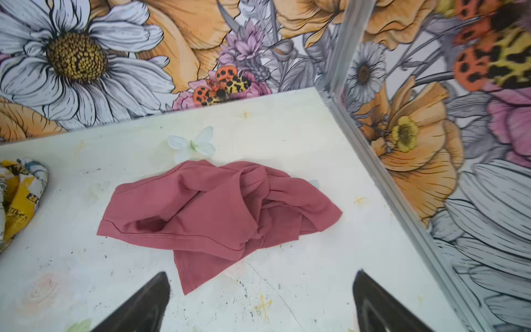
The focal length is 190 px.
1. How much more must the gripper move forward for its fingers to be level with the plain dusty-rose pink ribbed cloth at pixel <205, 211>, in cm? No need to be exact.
Around 17 centimeters
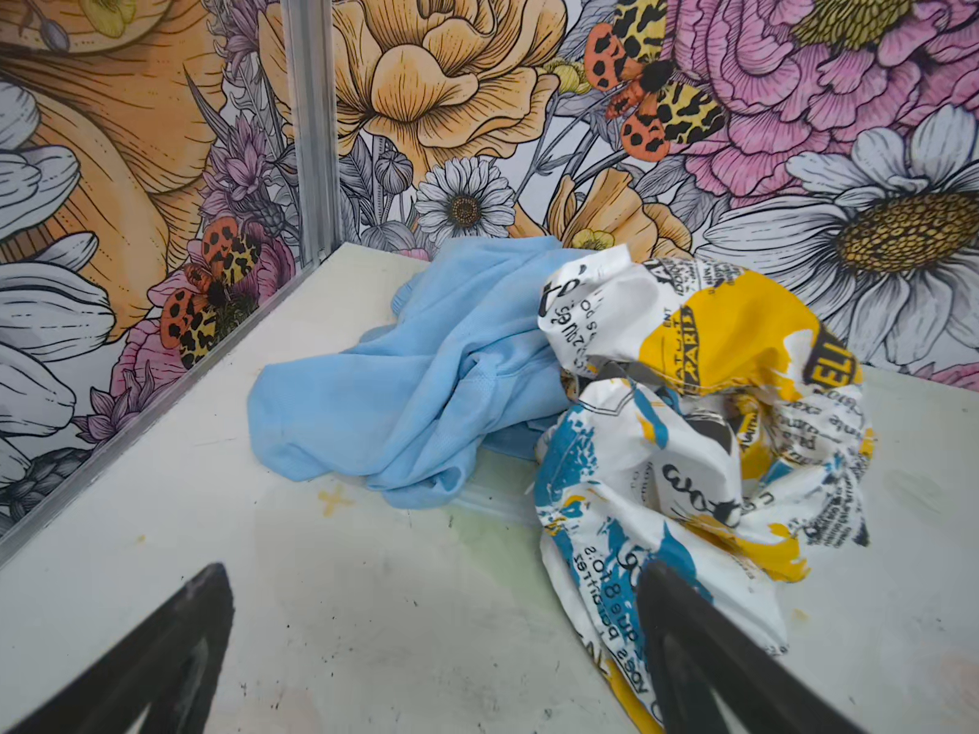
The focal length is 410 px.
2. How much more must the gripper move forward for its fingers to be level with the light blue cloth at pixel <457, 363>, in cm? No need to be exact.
Around 18 centimeters
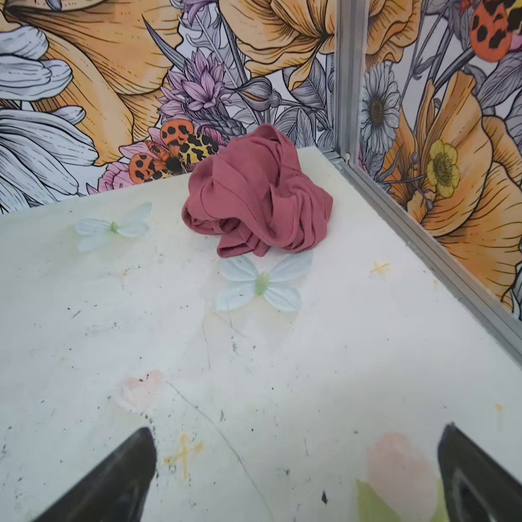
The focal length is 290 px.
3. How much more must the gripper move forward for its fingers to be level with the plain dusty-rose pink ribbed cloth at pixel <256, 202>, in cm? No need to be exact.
Around 23 centimeters
